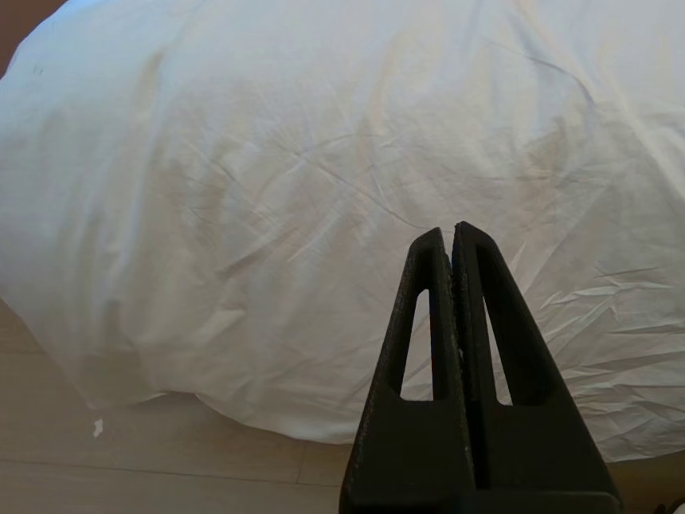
The range from the camera to the floor at (13, 451) is 89.7cm.
The distance between the lens and point (549, 115) is 37.8cm.
Checking point (260, 68) against point (250, 444), the farther from the camera turns out to be point (250, 444).
From the viewpoint of this photo, point (122, 188) is 48.3cm away.
The camera is separated from point (104, 69) by 48.3cm.
